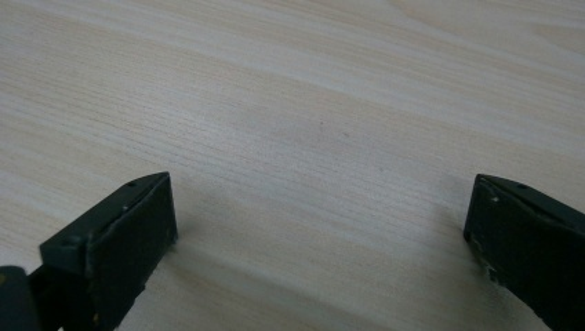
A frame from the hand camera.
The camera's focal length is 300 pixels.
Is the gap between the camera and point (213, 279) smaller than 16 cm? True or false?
true
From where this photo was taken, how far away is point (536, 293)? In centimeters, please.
6.6 cm
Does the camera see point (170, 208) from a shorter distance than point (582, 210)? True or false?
true
